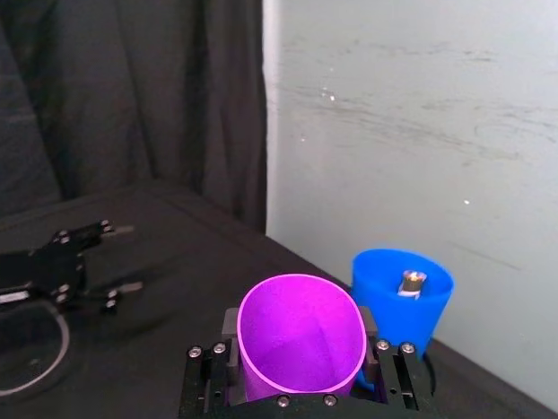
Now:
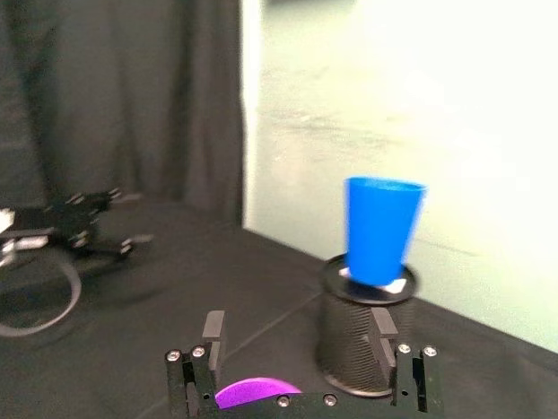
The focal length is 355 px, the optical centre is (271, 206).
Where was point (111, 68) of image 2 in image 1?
[117, 50]
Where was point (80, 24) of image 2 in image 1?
[78, 2]
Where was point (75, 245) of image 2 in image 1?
[58, 300]
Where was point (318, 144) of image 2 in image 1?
[345, 129]
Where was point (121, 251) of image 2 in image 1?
[107, 305]
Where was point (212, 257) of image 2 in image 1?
[221, 274]
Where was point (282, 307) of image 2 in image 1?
hidden
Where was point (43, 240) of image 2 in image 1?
[23, 293]
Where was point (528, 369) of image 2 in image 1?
out of view
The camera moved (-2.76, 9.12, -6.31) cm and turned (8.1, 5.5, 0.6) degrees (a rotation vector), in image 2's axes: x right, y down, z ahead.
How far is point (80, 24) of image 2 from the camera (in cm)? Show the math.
Match in image 1: (78, 2)
Lens distortion: small
With the camera's turn undone = (78, 2) rotated by (-8.1, -5.5, -0.6) degrees = (45, 57)
Shift in x = 45 - 80 = -35 px
Pixels from centre = 45 - 271 = -226 px
Depth = (focal length * move right - pixels from centre * move ahead) / shift = (355 * (-2.76) - (-226) * (-6.31)) / (-35) = (-979.8 - 1426.06) / (-35) = -2405.86 / (-35) = 68.7 cm
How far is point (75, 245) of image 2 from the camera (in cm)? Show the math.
Match in image 1: (58, 300)
Lens distortion: small
With the camera's turn undone = (58, 300) rotated by (-8.1, -5.5, -0.6) degrees = (-3, 368)
Shift in y = 368 - 245 = 123 px
Pixels from centre = 368 - 206 = 162 px
Depth = (focal length * move down - pixels from centre * move ahead) / shift = (355 * 9.12 - 162 * (-6.31)) / 123 = (3237.6 - (-1022.22)) / 123 = 4259.82 / 123 = 34.6 cm
